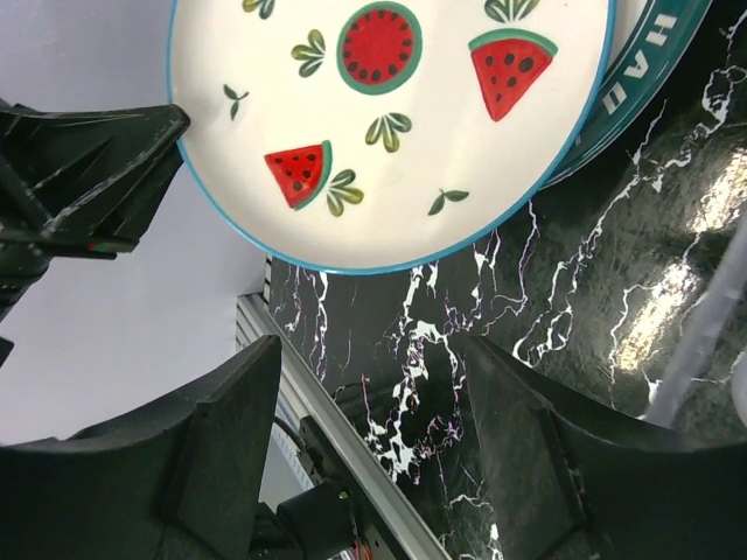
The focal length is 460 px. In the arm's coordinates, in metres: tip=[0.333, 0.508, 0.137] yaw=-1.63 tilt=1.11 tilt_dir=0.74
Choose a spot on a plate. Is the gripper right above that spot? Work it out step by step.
Plate: pixel (364, 137)
Going straight down, the gripper lands at: (580, 296)
Gap right in the image ≈ -0.073 m
Gap up in the image ≈ 0.075 m
Image right, in the arm's axes = (cos(yaw), sin(yaw)) = (cos(-1.63), sin(-1.63)) = (-0.059, -0.998)
Image up, in the arm's axes = (-sin(yaw), cos(yaw)) = (0.998, -0.059)
Move = gap right × image right + gap up × image up = -0.073 × (-0.059, -0.998) + 0.075 × (0.998, -0.059) = (0.079, 0.068) m
Goal = tip + move = (0.333, 0.508) + (0.079, 0.068) = (0.412, 0.576) m
Distance to move = √(0.079² + 0.068²) = 0.104 m
Lined up (within 0.02 m)? 0.104 ≥ 0.02, so no
